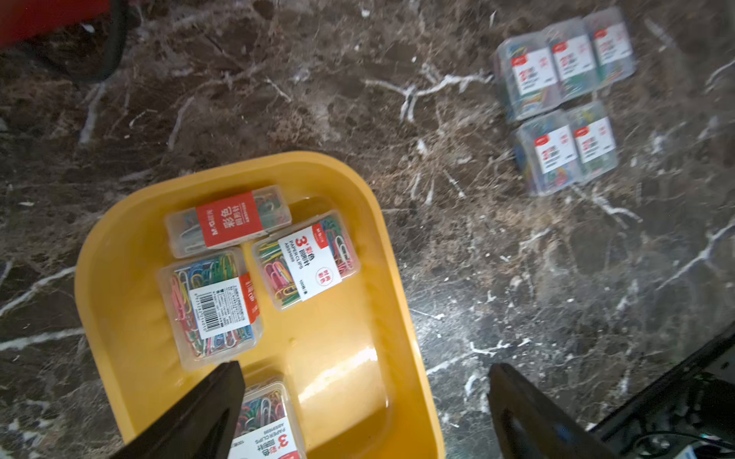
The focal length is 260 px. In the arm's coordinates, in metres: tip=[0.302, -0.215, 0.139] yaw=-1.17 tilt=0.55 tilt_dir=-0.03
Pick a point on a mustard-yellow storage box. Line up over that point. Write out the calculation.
Mustard-yellow storage box: at (337, 329)
Going straight down, the gripper lands at: (327, 297)
Gap right in the picture ≈ 0.008 m
Gap up in the picture ≈ -0.026 m
Picture right, in the arm's axes = (cos(yaw), sin(yaw)) = (cos(-1.17), sin(-1.17)) = (0.390, -0.921)
Picture up, in the arm's axes = (-sin(yaw), cos(yaw)) = (0.921, 0.390)
Move = gap right * picture right + gap up * picture up = 0.008 * (0.390, -0.921) + (-0.026) * (0.921, 0.390) = (-0.021, -0.018) m
Goal = tip + move = (0.302, -0.215) + (-0.021, -0.018) = (0.281, -0.233) m
Length of the move = sqrt((-0.021)^2 + (-0.018)^2) = 0.028 m
Lined up to begin with (within 0.02 m)? 0.028 >= 0.02, so no
